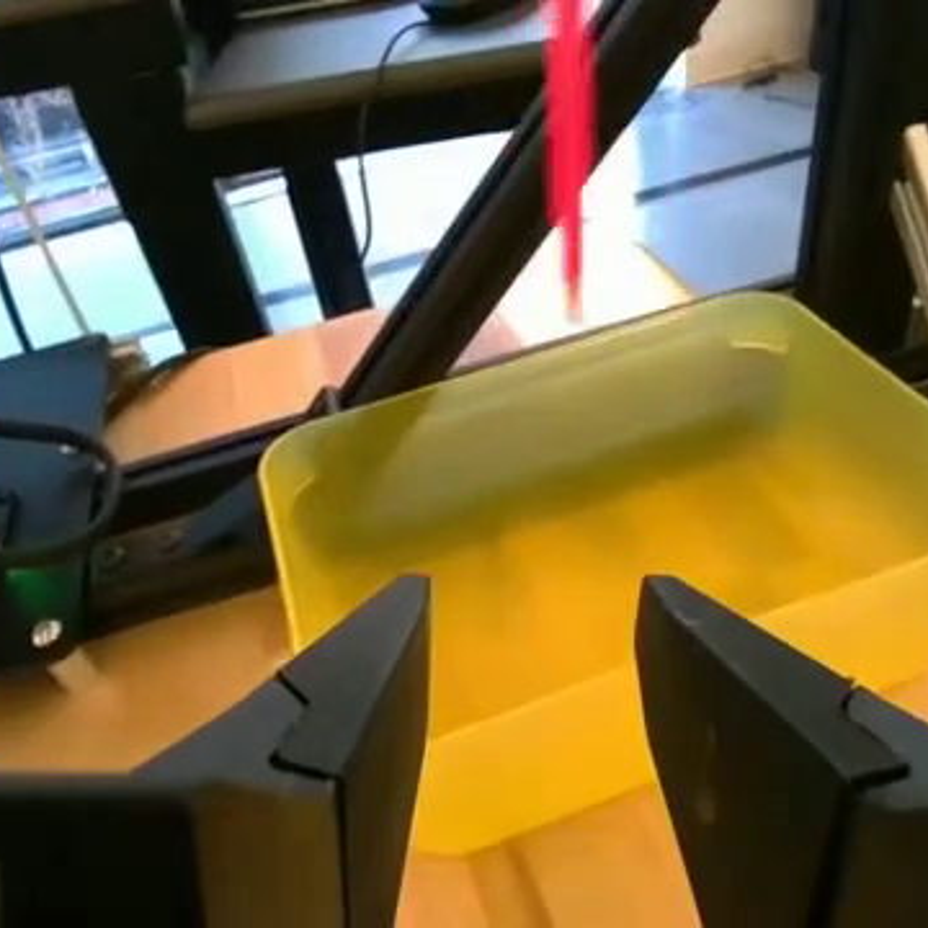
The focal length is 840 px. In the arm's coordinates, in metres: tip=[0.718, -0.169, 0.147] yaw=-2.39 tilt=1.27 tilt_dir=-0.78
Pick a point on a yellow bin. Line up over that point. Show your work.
Yellow bin: at (511, 411)
Spot straight below the gripper: below the picture
Gap right in the picture ≈ -0.006 m
Gap up in the picture ≈ 0.165 m
Picture right, in the arm's axes = (cos(yaw), sin(yaw)) = (cos(-2.39), sin(-2.39)) = (-0.731, -0.683)
Picture up, in the arm's axes = (-sin(yaw), cos(yaw)) = (0.683, -0.731)
Move = gap right × picture right + gap up × picture up = -0.006 × (-0.731, -0.683) + 0.165 × (0.683, -0.731) = (0.117, -0.117) m
Goal = tip + move = (0.718, -0.169) + (0.117, -0.117) = (0.835, -0.286) m
Distance to move = √(0.117² + (-0.117)²) = 0.165 m
Already lined up (within 0.02 m)? 0.165 ≥ 0.02, so no
